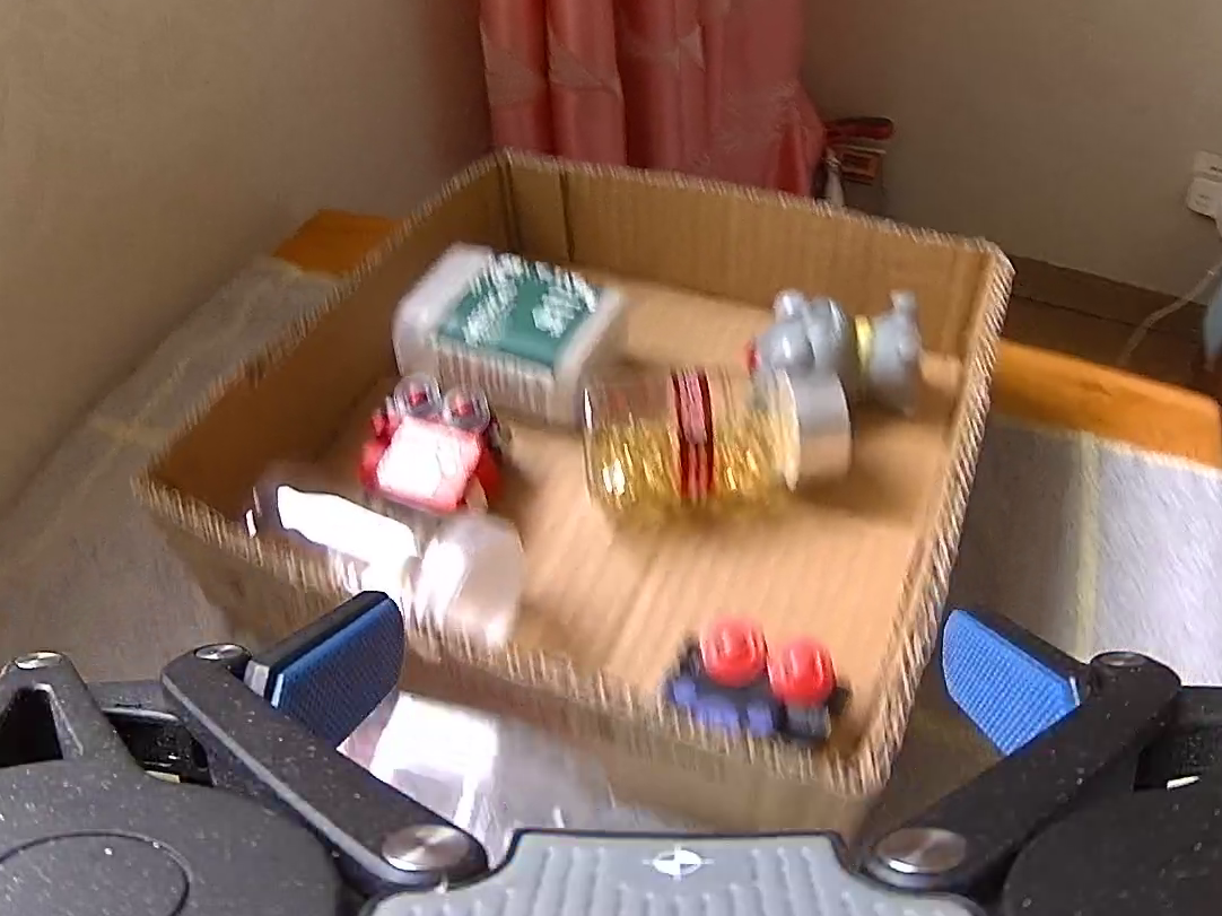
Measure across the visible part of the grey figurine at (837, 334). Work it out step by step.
True size ≈ 6.1 cm
Opposite edges: (775, 319), (921, 356)
Size in the image = √((921 − 775)² + (356 − 319)²) = 151 px
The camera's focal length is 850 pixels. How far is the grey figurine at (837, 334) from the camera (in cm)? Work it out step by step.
Distance = focal length × true size / size in the image = 850 × 6.1 / 151 = 34.3 cm
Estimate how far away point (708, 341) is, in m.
0.392
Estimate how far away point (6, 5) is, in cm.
27.3
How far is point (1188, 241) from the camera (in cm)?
116.8
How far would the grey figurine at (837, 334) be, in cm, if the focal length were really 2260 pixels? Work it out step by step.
Distance = focal length × true size / size in the image = 2260 × 6.1 / 151 = 91.3 cm
